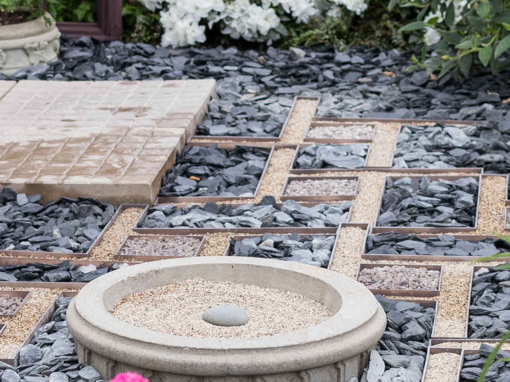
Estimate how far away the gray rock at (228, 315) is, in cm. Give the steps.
Opposite edges: (202, 315), (247, 315)
Real size ≈ 8.4 cm
Apparent size = 247 - 202 = 45 px
Focal length ≈ 1640 px
Distance = focal length × real size / apparent size = 1640 × 8.4 / 45 = 306.1 cm
